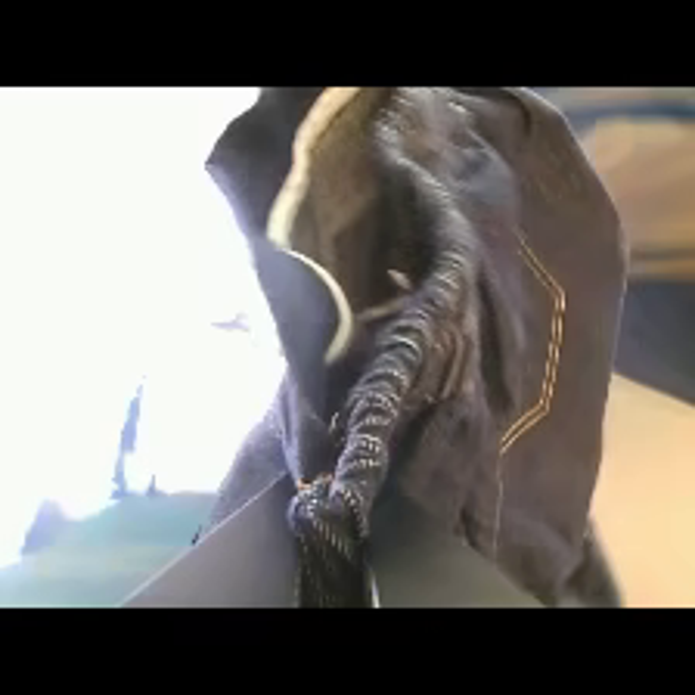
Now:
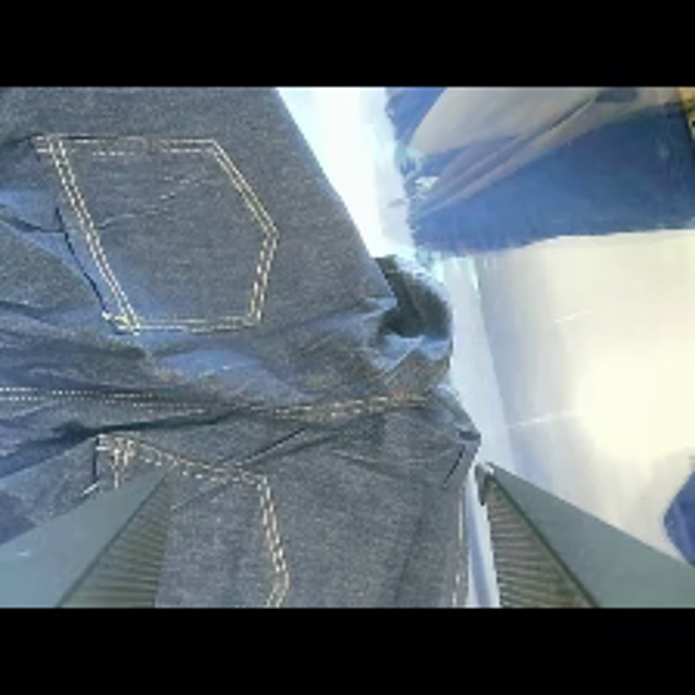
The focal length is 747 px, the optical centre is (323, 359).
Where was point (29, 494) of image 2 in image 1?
out of view
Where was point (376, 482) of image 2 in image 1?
out of view
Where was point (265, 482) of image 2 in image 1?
out of view
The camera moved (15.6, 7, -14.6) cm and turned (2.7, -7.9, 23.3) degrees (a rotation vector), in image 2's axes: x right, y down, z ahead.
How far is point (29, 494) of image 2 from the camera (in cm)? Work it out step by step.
Same point in image 1: out of view, so can't triangulate
Depth by eye ≈ 35.7 cm
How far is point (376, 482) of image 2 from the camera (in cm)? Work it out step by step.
Same point in image 1: out of view, so can't triangulate
Depth by eye ≈ 47.4 cm
